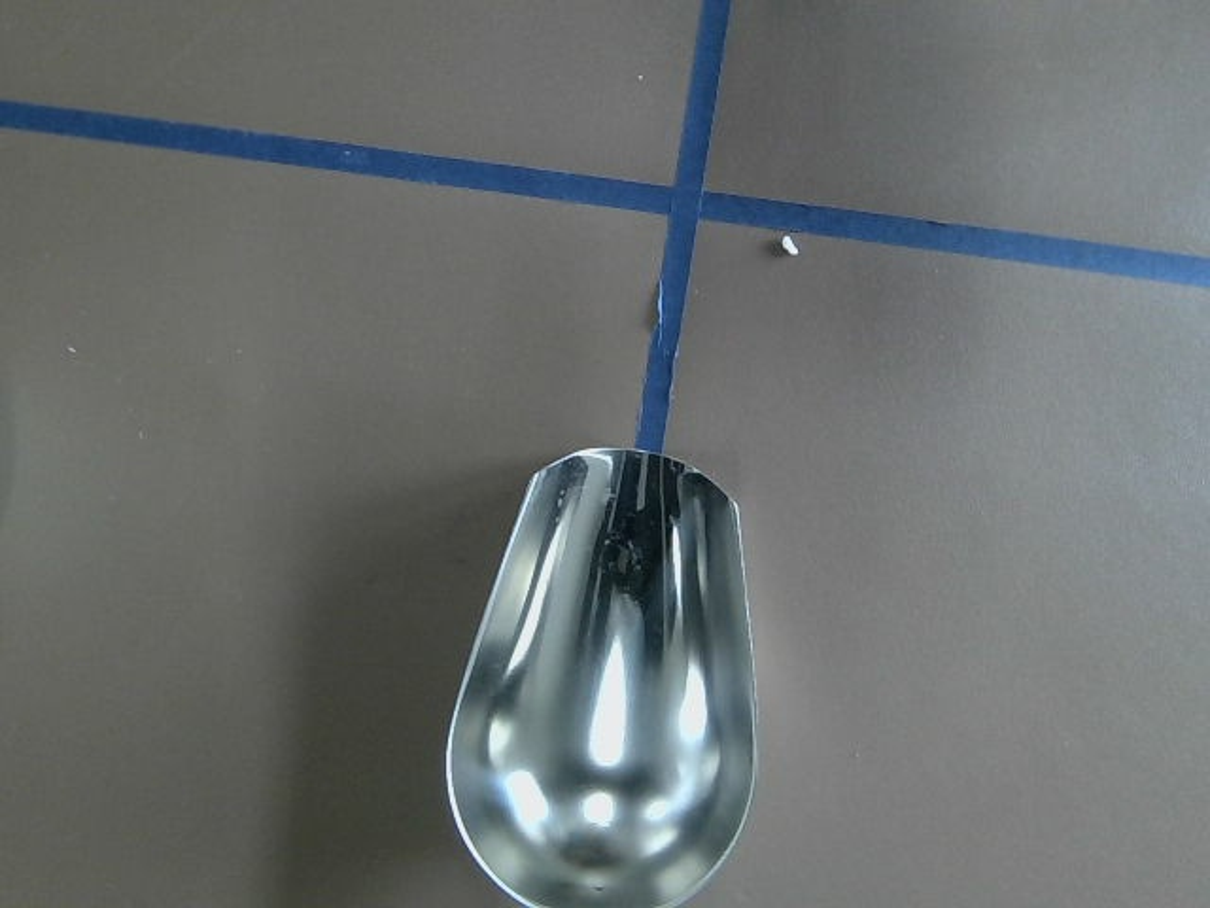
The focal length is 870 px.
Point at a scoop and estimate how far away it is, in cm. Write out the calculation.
Location: (602, 748)
Endpoints: (464, 678), (751, 678)
Apparent size = 751 - 464 = 287 px
Real size ≈ 9.6 cm
Distance = focal length * real size / apparent size = 870 * 9.6 / 287 = 29.1 cm
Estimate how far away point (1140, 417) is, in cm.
30.1
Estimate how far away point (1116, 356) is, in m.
0.301
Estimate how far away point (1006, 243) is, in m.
0.302
